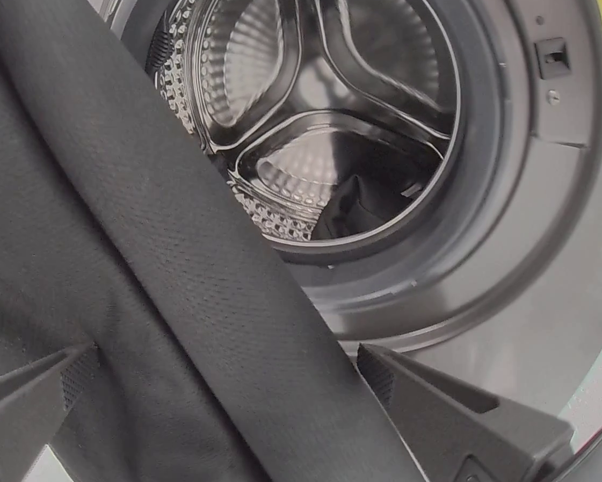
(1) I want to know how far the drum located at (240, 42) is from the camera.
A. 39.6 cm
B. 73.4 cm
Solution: A. 39.6 cm
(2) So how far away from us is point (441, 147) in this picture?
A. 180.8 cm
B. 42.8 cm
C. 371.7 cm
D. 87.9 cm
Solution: B. 42.8 cm
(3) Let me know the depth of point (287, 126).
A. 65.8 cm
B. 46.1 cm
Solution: B. 46.1 cm
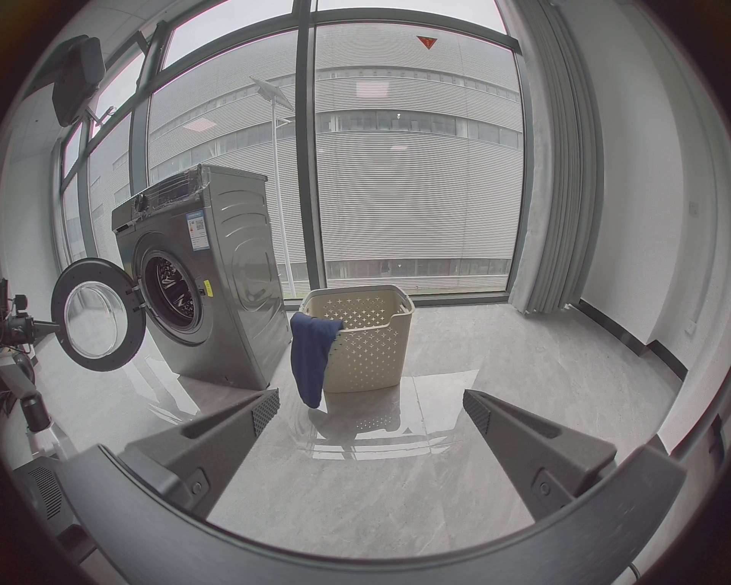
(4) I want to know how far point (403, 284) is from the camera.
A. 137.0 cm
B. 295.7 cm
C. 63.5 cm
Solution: A. 137.0 cm
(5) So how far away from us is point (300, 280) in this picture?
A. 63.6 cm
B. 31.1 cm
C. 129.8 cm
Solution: C. 129.8 cm
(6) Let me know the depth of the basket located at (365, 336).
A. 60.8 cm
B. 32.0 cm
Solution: A. 60.8 cm
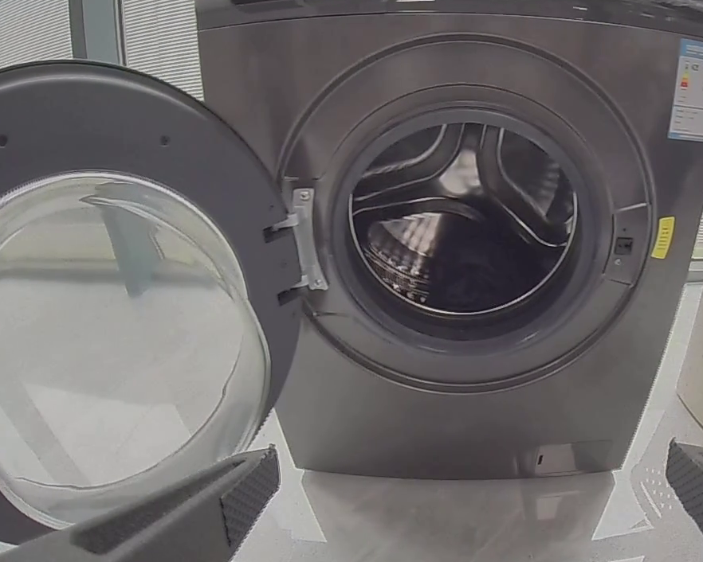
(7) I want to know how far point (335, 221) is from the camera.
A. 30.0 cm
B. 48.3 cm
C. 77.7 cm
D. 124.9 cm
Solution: B. 48.3 cm
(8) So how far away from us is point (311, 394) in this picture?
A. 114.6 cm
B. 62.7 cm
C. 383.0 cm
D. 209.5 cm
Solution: B. 62.7 cm
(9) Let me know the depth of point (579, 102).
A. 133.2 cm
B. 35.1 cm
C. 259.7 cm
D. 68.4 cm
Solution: B. 35.1 cm
